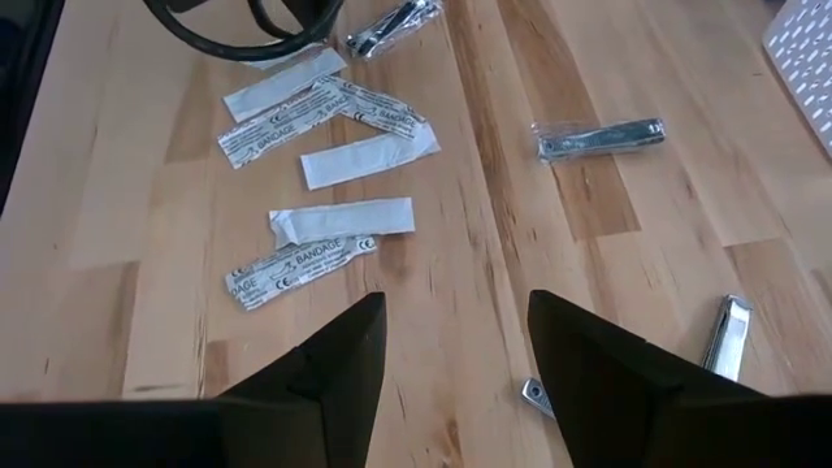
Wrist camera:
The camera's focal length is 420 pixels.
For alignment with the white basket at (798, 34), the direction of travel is right.
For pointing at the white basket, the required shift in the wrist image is up.
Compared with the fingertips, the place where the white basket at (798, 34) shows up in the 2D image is higher.
